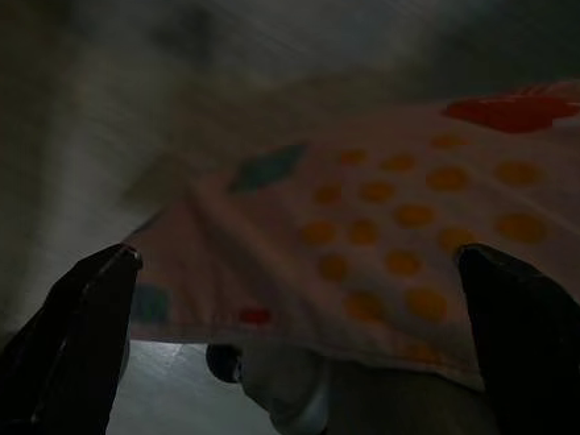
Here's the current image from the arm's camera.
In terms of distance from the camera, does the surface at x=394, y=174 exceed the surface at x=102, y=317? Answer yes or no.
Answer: Yes.
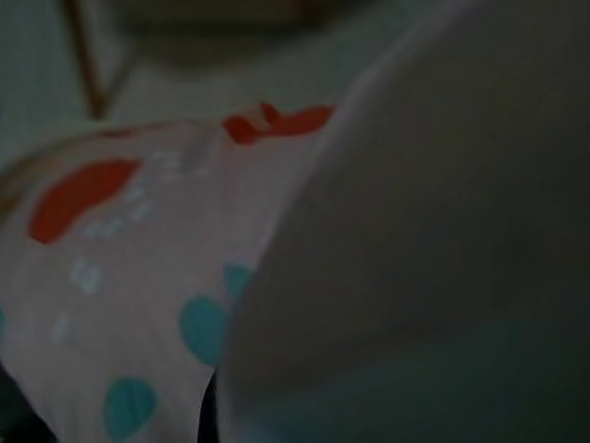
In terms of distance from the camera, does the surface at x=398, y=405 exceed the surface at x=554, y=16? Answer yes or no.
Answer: No.
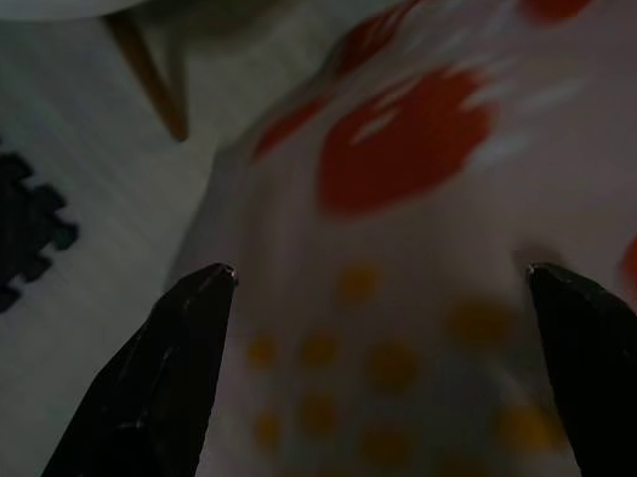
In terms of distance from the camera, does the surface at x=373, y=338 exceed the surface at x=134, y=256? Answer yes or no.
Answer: No.
